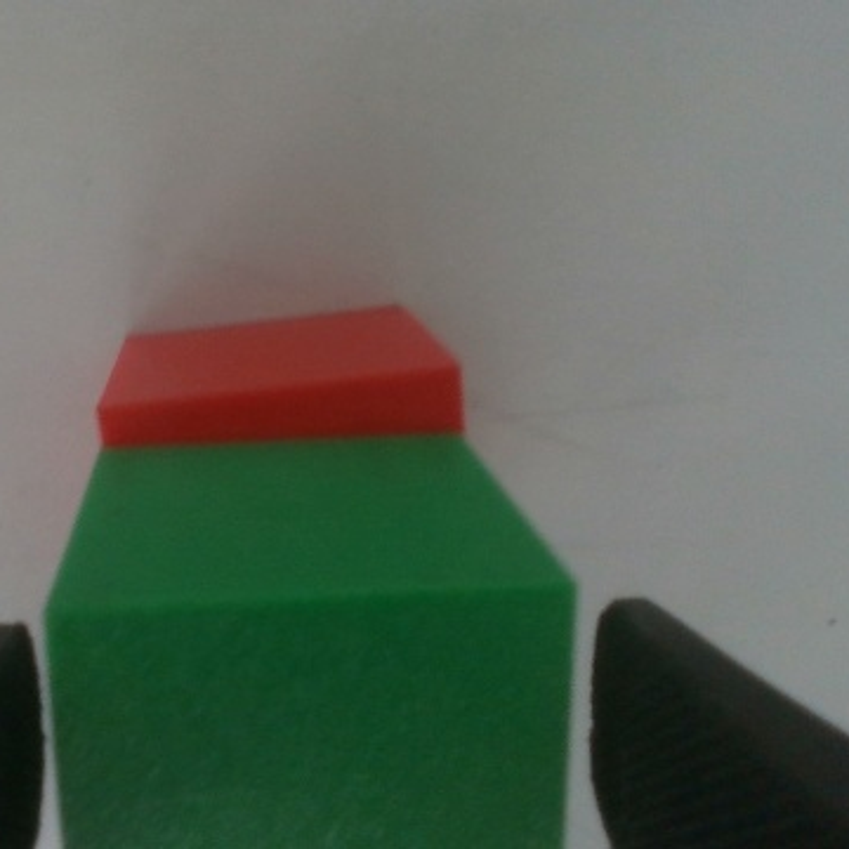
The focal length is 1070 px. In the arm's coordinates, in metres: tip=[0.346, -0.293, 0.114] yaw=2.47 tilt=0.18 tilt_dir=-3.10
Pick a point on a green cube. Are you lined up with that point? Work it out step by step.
Green cube: at (312, 637)
Where the gripper would land: (329, 703)
Offset right in the picture ~ -0.004 m
Offset up in the picture ~ 0.018 m
Picture right, in the arm's axes = (cos(yaw), sin(yaw)) = (cos(2.47), sin(2.47)) = (-0.783, 0.622)
Picture up, in the arm's axes = (-sin(yaw), cos(yaw)) = (-0.622, -0.783)
Move = offset right * picture right + offset up * picture up = -0.004 * (-0.783, 0.622) + 0.018 * (-0.622, -0.783) = (-0.008, -0.017) m
New position = tip + move = (0.346, -0.293) + (-0.008, -0.017) = (0.338, -0.310) m
Distance to move = sqrt((-0.008)**2 + (-0.017)**2) = 0.019 m
Lined up (within 0.02 m)? 0.019 < 0.02, so yes
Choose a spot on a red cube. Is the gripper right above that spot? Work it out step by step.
Red cube: at (277, 376)
Where the gripper would land: (329, 703)
Offset right in the picture ~ 0.001 m
Offset up in the picture ~ 0.028 m
Picture right, in the arm's axes = (cos(yaw), sin(yaw)) = (cos(2.47), sin(2.47)) = (-0.783, 0.622)
Picture up, in the arm's axes = (-sin(yaw), cos(yaw)) = (-0.622, -0.783)
Move = offset right * picture right + offset up * picture up = 0.001 * (-0.783, 0.622) + 0.028 * (-0.622, -0.783) = (-0.018, -0.021) m
New position = tip + move = (0.346, -0.293) + (-0.018, -0.021) = (0.328, -0.314) m
Distance to move = sqrt((-0.018)**2 + (-0.021)**2) = 0.028 m
Lined up (within 0.02 m)? 0.028 >= 0.02, so no
